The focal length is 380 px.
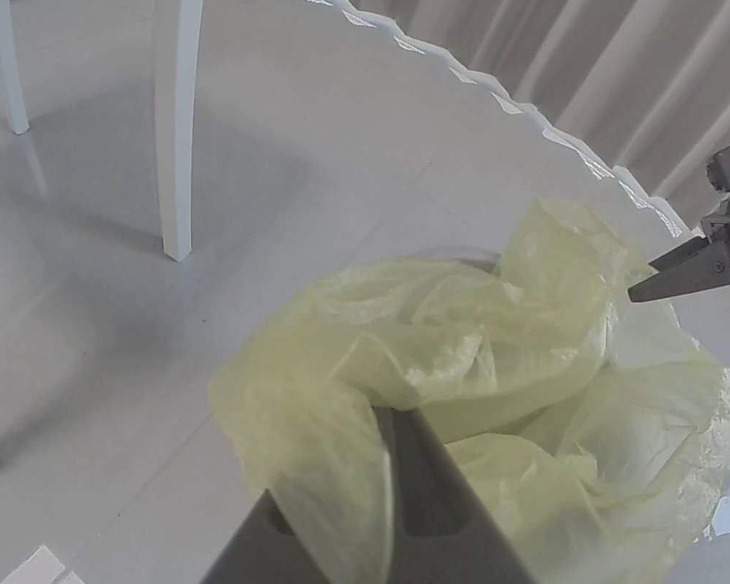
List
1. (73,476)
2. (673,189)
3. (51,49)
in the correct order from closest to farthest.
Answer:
(73,476) < (51,49) < (673,189)

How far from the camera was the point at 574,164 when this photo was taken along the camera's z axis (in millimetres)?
1028

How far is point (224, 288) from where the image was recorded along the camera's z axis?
0.465 metres

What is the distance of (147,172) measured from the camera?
504 mm

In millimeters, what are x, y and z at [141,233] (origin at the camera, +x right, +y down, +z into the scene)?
(-298, -65, 456)

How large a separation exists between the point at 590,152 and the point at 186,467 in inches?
53.60

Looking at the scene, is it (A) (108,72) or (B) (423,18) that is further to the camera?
(B) (423,18)

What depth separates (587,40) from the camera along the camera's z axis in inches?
34.31

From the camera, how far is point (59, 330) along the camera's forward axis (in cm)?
36.1

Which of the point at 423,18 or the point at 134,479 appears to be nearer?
the point at 134,479

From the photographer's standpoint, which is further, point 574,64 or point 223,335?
point 574,64

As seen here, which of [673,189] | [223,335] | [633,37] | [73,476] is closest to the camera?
[73,476]

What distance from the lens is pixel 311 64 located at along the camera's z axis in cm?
82.8

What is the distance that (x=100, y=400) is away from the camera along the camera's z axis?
0.350m

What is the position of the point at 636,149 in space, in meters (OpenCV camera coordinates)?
(0.921, -0.423, 1.036)

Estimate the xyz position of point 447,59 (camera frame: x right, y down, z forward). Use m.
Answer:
(0.301, -0.801, 1.140)

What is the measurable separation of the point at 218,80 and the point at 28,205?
0.456 meters

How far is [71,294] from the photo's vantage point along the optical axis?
383 millimetres

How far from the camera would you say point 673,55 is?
75.9 centimetres

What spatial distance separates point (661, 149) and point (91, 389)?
1.512 meters

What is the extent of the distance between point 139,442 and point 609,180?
134.5cm

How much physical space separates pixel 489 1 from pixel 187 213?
1.155 metres

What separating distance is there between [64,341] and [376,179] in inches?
21.51
